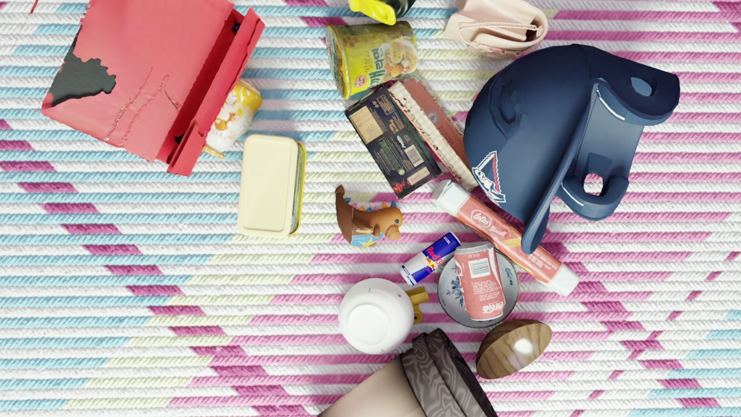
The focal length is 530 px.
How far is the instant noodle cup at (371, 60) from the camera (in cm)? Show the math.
Edge pixels: (328, 60), (417, 60)
Physical size ≈ 12.1 cm
Size in pixels = 417 - 328 = 89 px
Distance = focal length · physical size / size in pixels = 530 · 12.1 / 89 = 72.1 cm
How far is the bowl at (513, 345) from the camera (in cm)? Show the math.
Edge pixels: (476, 371), (549, 326)
Physical size ≈ 12.1 cm
Size in pixels = √((549 - 476)² + (371 - 326)²) = 86 px
Distance = focal length · physical size / size in pixels = 530 · 12.1 / 86 = 74.6 cm
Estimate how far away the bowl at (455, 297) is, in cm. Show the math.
Edge pixels: (437, 287), (519, 287)
Physical size ≈ 11.7 cm
Size in pixels = 519 - 437 = 82 px
Distance = focal length · physical size / size in pixels = 530 · 11.7 / 82 = 75.6 cm
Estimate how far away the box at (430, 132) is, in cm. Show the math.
Edge pixels: (397, 81), (477, 185)
Physical size ≈ 18.4 cm
Size in pixels = √((477 - 397)² + (185 - 81)²) = 131 px
Distance = focal length · physical size / size in pixels = 530 · 18.4 / 131 = 74.4 cm
